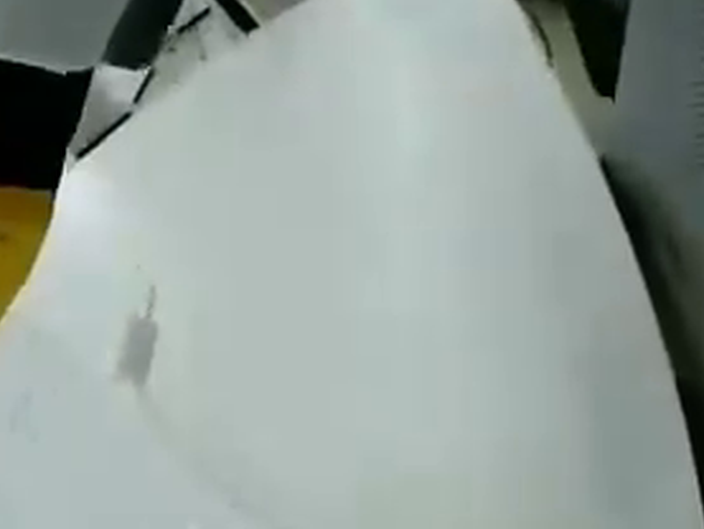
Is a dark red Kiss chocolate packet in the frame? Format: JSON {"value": false}
